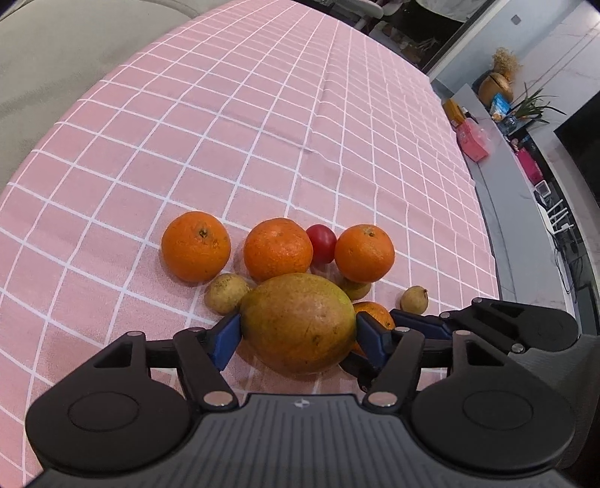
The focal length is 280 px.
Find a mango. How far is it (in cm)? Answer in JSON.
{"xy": [298, 323], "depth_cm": 13.4}
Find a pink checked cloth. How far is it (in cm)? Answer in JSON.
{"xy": [263, 112], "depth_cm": 28.1}
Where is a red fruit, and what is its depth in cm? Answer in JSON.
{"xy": [320, 244], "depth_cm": 20.8}
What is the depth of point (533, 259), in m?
1.149
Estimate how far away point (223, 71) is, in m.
0.289
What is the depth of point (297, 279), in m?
0.148
